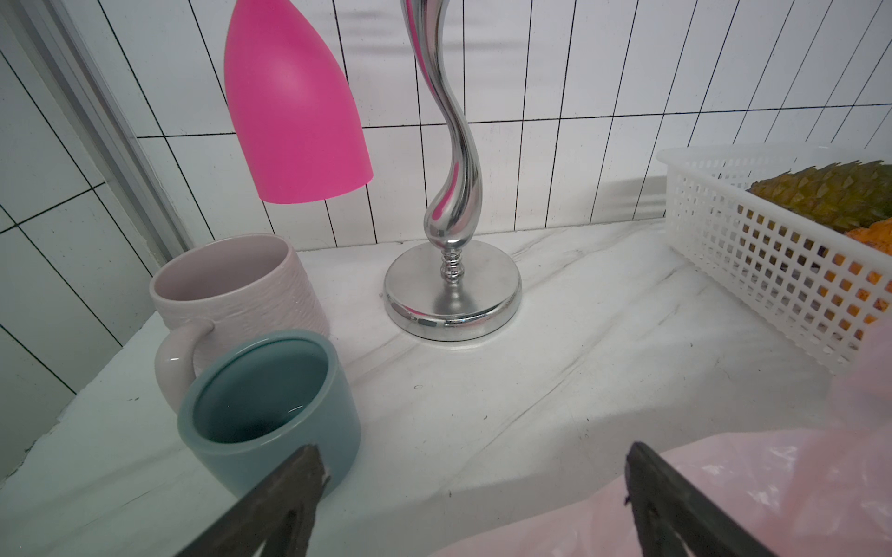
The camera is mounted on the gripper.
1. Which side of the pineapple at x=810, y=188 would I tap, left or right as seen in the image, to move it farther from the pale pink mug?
left
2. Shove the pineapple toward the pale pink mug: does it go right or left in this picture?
left
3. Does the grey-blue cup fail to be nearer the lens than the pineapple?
no
